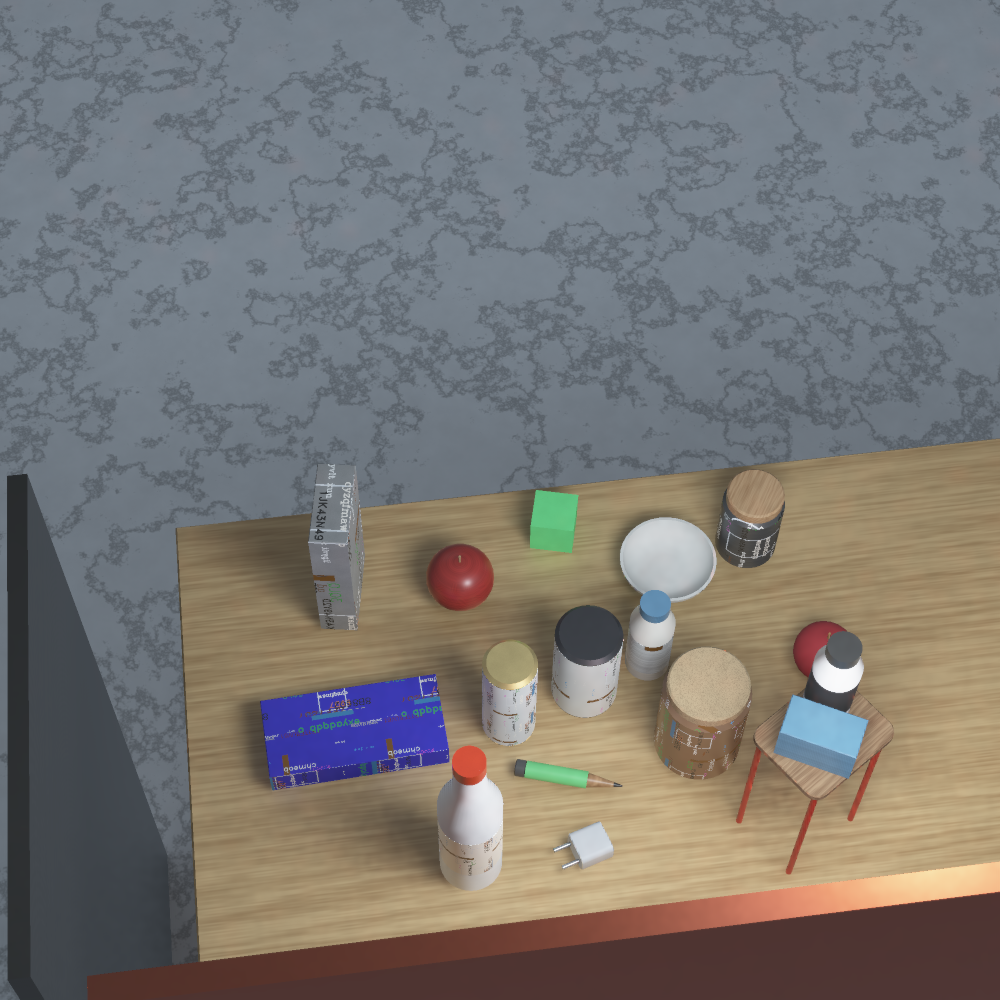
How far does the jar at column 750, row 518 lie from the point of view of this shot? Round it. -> 2.0 m.
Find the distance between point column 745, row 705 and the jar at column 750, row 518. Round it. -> 0.2 m.
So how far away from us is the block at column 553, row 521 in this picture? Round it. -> 2.0 m.
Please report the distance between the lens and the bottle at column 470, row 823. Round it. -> 1.8 m.
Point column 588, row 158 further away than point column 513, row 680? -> Yep.
